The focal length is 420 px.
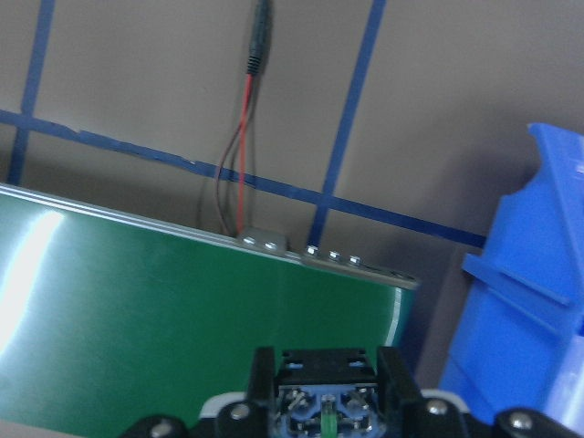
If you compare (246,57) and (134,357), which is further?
(246,57)

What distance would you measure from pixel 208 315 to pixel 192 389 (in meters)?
0.051

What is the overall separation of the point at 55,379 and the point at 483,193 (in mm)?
336

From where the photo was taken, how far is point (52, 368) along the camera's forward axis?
0.274 m

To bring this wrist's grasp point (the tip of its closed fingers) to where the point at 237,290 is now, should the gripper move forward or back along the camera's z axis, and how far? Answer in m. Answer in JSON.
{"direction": "forward", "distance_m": 0.112}

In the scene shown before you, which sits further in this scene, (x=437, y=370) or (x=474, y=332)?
(x=437, y=370)

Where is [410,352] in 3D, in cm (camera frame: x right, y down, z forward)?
(9.7, 11.2, 35.6)

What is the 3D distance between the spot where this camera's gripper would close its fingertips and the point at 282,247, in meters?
0.127

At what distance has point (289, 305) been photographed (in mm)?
274

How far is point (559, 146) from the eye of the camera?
0.275 meters

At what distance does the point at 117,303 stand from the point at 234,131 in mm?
149

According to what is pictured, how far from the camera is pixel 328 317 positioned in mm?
276

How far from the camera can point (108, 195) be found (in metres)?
0.332

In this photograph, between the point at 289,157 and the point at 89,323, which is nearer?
the point at 89,323

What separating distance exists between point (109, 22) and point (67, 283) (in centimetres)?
19.2

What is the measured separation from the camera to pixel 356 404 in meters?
0.141

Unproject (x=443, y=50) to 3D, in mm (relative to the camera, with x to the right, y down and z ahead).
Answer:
(113, -128, 321)

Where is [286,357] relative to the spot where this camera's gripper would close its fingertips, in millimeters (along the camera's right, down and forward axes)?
(-15, -5, 0)

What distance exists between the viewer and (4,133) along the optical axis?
1.061 feet

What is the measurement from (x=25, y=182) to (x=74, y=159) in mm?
43

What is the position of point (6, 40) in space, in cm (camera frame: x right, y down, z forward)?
(-21.4, -13.3, 31.4)

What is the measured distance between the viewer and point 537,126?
0.288 meters

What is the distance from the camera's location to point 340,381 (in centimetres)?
14.3

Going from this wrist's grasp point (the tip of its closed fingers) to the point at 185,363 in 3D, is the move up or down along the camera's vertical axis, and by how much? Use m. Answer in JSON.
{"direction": "down", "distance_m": 0.037}

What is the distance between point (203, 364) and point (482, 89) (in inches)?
11.26
